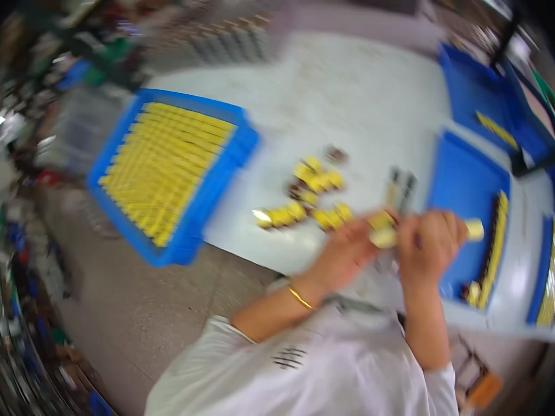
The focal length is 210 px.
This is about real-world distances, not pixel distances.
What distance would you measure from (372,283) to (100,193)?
0.711 m

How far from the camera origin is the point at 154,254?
0.356 m

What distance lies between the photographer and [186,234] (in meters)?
0.365

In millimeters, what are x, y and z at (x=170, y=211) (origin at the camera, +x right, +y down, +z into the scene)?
(-220, 5, 400)

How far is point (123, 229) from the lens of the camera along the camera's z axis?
1.273 ft

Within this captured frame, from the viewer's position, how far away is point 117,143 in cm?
48.4

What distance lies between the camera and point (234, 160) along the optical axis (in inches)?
15.56

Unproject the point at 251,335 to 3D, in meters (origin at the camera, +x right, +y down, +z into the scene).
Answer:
(-0.040, 0.203, 0.295)

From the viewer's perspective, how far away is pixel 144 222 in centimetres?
40.4

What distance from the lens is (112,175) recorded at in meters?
0.470

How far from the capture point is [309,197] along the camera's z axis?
0.354 metres

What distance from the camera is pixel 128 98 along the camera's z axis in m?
0.481

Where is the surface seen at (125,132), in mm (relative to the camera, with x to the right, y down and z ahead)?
(-446, -233, 484)
